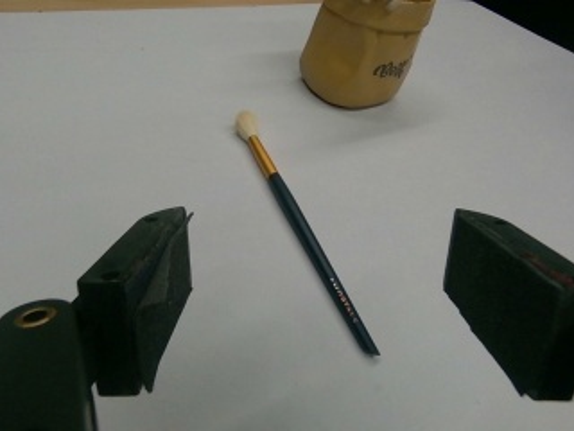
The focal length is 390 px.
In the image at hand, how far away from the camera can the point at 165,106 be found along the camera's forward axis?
25.5cm

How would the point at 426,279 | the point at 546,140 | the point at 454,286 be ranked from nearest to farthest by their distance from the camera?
the point at 454,286, the point at 426,279, the point at 546,140

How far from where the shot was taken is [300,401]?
14.2cm

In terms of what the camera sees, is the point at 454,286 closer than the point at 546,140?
Yes

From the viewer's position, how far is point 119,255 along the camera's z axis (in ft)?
0.241

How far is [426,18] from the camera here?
271 millimetres

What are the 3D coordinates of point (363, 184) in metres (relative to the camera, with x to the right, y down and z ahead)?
(0.047, -0.019, 0.240)

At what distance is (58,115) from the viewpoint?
22.6 centimetres

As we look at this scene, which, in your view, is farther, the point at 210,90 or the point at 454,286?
the point at 210,90

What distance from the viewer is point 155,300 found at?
0.253 ft

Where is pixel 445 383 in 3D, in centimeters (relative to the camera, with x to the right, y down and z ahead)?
(6.5, 6.9, 16.0)

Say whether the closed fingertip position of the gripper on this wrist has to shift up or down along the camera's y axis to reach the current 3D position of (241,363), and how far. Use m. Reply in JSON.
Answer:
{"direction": "down", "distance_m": 0.049}

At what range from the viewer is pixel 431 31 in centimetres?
46.8

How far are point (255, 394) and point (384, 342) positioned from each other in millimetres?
60

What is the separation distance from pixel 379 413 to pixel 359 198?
11.9cm

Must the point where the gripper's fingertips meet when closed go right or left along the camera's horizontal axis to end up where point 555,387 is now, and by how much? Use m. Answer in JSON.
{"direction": "right", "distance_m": 0.041}

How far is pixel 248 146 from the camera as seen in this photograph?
0.797ft

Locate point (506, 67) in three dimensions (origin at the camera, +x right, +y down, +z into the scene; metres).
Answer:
(0.243, -0.164, 0.433)

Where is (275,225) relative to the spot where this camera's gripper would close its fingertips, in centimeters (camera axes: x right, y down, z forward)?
(-1.4, -0.2, 8.8)

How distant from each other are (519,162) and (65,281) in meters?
0.308

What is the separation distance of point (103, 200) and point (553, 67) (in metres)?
0.516

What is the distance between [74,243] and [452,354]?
172 millimetres

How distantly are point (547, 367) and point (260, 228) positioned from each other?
14.2 centimetres

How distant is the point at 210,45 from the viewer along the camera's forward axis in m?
0.329

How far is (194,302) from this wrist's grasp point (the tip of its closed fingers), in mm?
72

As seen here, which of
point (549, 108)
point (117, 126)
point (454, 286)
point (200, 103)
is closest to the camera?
point (454, 286)

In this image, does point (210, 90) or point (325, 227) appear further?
point (210, 90)
